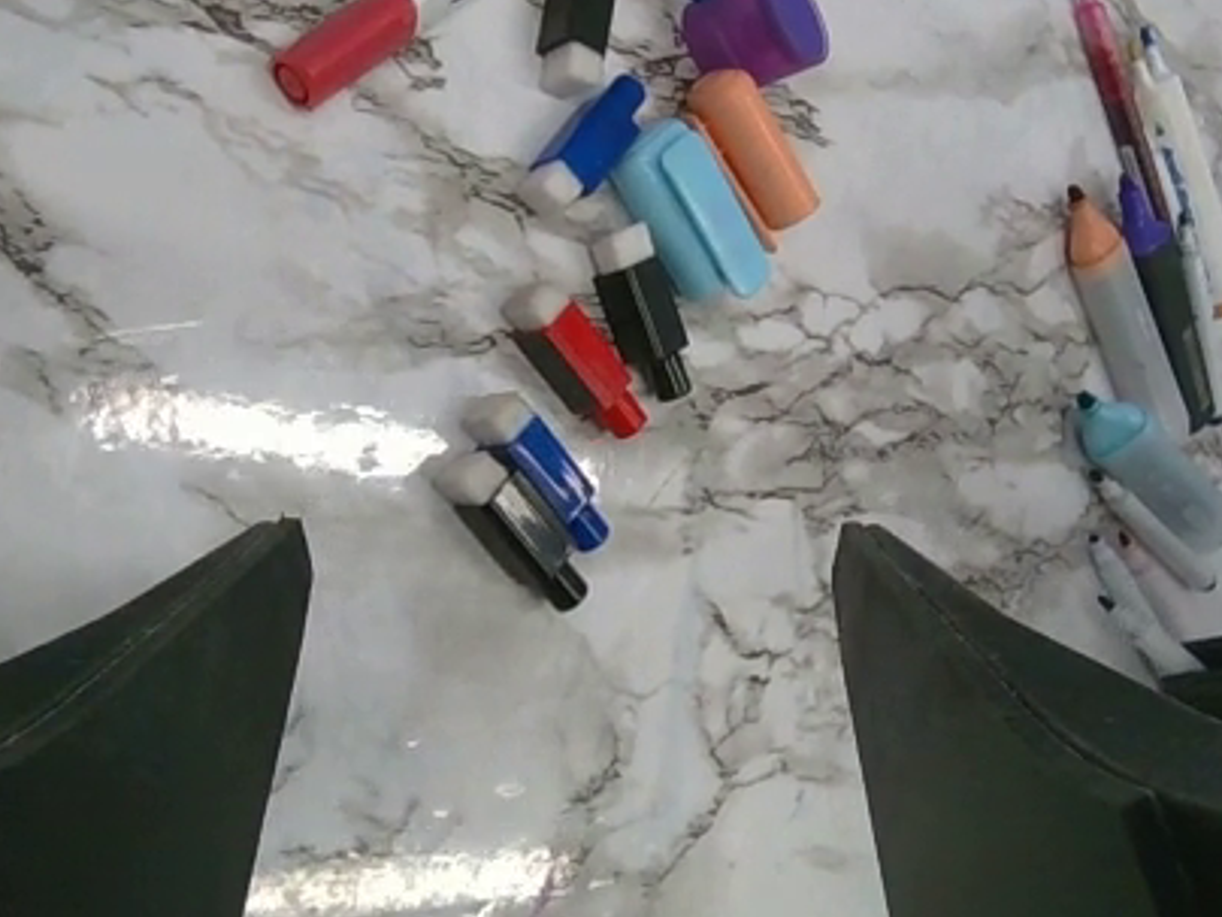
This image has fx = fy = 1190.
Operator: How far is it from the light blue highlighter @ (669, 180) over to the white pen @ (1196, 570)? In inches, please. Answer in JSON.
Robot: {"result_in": 11.0}
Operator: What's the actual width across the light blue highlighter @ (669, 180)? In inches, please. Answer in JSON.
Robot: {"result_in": 0.9}
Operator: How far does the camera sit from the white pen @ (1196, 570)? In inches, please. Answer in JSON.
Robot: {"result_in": 17.0}
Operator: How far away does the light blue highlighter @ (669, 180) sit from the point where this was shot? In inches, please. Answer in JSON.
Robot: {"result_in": 10.7}
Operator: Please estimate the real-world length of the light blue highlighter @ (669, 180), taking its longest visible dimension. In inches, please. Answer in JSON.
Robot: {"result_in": 1.7}
